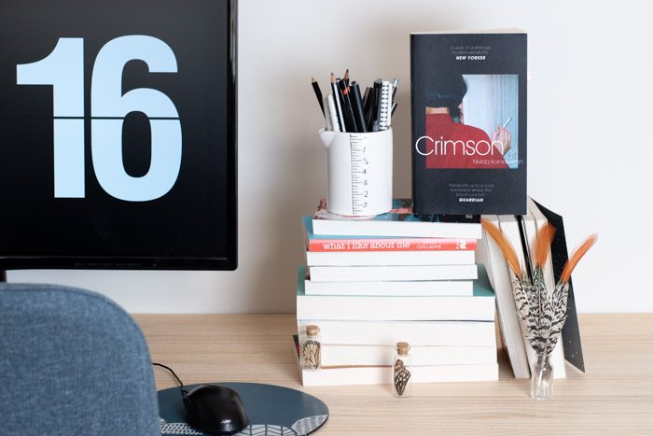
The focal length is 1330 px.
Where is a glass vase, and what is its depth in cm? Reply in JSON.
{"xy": [542, 378], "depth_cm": 138.2}
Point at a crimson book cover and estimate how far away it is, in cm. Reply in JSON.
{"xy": [468, 123], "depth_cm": 145.1}
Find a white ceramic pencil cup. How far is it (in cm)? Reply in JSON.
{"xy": [358, 172], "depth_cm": 145.5}
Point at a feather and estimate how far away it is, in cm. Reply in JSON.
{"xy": [503, 246], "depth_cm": 143.0}
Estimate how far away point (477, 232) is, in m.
1.430
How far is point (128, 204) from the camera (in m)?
1.491
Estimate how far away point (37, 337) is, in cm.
97.9
